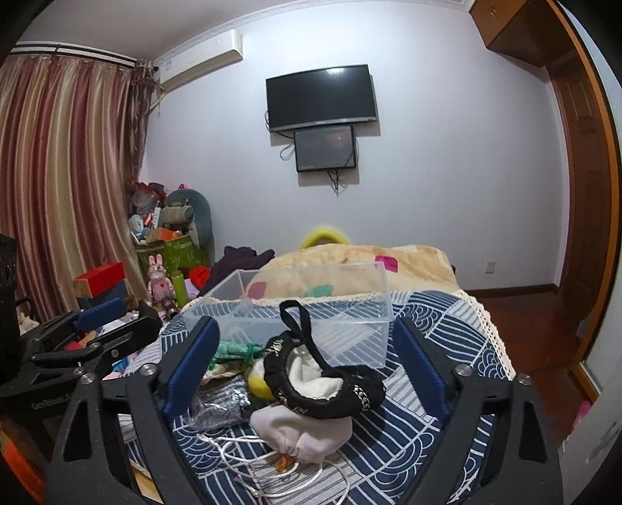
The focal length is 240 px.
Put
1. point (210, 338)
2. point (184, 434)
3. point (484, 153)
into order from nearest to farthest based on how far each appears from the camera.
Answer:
1. point (210, 338)
2. point (184, 434)
3. point (484, 153)

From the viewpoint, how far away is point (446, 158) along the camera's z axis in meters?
1.328

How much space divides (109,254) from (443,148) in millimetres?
2561

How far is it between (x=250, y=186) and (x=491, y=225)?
1.843 meters

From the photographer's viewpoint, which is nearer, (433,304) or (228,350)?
(228,350)

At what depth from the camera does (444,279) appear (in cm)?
72.3

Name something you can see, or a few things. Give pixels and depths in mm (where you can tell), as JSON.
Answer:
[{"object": "bin", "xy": [311, 311]}, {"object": "white drawstring bag", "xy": [303, 427], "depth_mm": 142}, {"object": "black pouch", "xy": [323, 385], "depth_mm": 165}]

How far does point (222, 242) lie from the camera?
1.913 m

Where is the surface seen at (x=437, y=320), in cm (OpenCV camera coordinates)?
(17.8, 8.3, 27.6)

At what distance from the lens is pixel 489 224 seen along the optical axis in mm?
1371

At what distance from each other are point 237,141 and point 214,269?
117.8 centimetres

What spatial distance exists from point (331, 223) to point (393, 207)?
44.8 centimetres

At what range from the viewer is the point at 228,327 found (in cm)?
26.8

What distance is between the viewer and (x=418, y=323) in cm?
28.3

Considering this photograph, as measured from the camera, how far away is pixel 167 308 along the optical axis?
95.1 centimetres

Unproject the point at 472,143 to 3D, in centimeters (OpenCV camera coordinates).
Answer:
(118.8, -80.4, 123.6)

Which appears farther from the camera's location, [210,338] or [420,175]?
[420,175]

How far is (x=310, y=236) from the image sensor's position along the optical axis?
5.626ft
